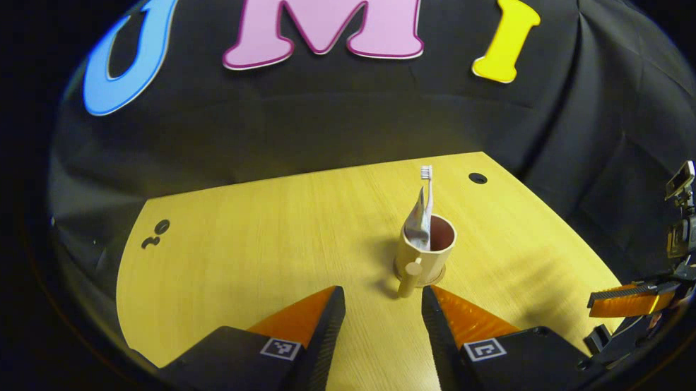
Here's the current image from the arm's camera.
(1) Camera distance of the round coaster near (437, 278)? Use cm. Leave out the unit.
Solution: 32.5
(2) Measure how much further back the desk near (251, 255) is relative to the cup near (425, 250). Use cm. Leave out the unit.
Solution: 11.4
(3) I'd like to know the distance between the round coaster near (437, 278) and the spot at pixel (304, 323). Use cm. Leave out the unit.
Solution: 29.4
